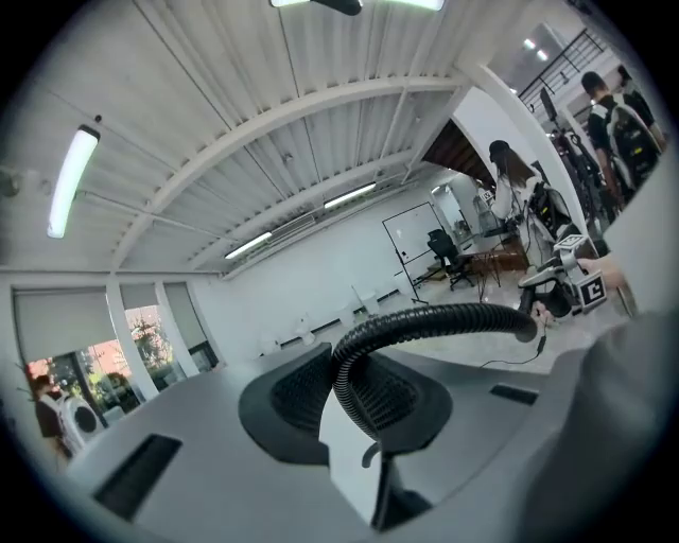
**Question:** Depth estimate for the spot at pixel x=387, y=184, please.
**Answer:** Approx. 399 cm.

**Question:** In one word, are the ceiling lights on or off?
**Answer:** On

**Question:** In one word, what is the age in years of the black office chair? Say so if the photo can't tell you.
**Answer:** Unknown

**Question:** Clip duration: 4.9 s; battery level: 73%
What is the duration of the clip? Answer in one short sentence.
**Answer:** The clip lasts 4.9 s.

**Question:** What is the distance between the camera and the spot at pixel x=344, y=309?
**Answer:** Approx. 351 cm.

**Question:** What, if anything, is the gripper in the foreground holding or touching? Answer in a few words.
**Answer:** A black ribbed hose

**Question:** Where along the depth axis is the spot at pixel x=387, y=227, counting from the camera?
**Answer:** Approx. 283 cm.

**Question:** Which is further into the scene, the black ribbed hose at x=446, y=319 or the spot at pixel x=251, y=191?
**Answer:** The spot at pixel x=251, y=191.

